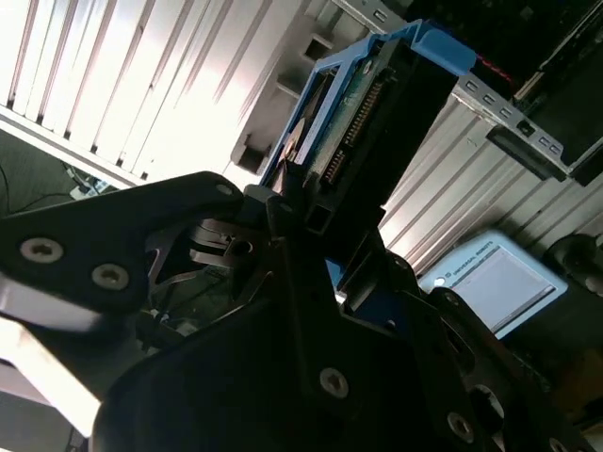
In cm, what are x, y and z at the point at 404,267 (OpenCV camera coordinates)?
(3.4, 1.4, 12.1)

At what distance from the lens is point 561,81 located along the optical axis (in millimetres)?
475

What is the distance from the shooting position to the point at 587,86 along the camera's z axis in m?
0.440

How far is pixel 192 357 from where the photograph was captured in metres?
0.064

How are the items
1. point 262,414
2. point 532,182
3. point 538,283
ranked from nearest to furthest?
point 262,414, point 532,182, point 538,283

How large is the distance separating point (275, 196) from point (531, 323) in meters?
2.202

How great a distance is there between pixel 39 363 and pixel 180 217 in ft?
0.136

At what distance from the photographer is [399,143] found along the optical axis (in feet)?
0.377

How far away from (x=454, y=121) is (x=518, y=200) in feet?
0.586

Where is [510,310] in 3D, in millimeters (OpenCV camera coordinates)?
(379, 155, 668)

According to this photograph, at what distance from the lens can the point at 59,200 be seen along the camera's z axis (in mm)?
1500

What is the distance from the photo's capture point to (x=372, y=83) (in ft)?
0.386

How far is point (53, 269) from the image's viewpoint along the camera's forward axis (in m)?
0.064

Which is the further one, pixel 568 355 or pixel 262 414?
pixel 568 355

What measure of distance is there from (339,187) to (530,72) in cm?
42.0

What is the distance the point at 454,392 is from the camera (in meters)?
0.075

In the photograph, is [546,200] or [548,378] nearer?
[546,200]

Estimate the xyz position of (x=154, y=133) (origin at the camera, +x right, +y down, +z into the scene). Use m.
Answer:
(-0.210, -0.132, 0.538)

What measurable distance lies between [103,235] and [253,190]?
0.056m

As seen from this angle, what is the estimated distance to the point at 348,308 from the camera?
0.120m

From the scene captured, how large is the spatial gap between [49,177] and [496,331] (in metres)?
1.592

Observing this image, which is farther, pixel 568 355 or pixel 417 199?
pixel 568 355

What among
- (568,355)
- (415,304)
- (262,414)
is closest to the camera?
(262,414)
